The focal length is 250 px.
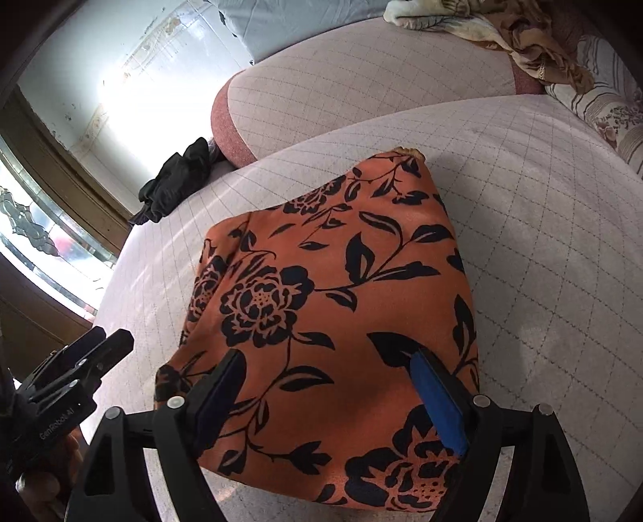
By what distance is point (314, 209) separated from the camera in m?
0.23

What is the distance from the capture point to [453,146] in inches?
10.13

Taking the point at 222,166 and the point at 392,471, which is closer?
the point at 392,471

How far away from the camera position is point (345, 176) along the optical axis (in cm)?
23.7

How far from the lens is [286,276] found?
0.19 m

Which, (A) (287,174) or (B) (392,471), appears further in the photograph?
(A) (287,174)

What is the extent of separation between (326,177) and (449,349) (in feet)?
0.90

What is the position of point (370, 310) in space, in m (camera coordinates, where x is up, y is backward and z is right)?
(-0.019, -0.144, 0.027)

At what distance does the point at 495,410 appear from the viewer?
59 millimetres

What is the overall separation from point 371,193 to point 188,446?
0.21 m

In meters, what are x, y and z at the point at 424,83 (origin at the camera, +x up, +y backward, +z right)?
(0.390, -0.353, 0.198)

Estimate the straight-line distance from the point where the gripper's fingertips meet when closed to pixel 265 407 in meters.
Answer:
0.06

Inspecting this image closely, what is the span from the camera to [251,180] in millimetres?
417

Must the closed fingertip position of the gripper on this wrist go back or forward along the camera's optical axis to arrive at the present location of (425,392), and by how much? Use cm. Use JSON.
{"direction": "back", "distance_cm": 3.7}

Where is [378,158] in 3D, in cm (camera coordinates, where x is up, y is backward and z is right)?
(12.0, -22.4, 5.3)

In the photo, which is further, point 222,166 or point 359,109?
point 222,166

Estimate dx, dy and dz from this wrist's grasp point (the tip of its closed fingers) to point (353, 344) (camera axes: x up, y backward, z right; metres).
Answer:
(-0.001, -0.008, 0.015)

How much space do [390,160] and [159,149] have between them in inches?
42.92

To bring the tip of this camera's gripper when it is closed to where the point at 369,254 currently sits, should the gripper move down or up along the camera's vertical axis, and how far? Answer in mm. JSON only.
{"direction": "up", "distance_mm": 53}

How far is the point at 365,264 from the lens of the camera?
16.7cm

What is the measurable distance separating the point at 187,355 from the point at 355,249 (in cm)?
16.2

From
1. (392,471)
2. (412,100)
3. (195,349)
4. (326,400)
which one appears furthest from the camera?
(412,100)

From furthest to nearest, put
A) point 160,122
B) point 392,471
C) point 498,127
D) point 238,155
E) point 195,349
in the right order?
point 160,122
point 238,155
point 498,127
point 195,349
point 392,471

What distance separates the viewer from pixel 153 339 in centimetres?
31.4

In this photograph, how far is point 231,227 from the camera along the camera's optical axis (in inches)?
10.18

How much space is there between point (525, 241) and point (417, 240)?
10.7 centimetres

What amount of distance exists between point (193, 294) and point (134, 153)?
114.0 centimetres
